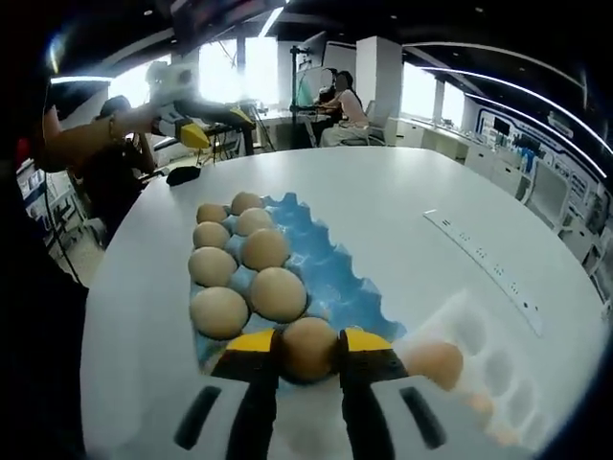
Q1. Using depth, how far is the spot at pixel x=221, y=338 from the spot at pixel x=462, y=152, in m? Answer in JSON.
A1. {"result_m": 4.388}

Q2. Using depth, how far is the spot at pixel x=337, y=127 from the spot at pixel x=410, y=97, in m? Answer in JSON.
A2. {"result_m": 4.108}

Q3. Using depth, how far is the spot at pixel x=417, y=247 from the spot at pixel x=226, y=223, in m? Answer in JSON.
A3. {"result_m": 0.243}

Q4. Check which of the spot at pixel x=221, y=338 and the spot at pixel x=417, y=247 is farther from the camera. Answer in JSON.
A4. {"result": "spot at pixel x=417, y=247"}

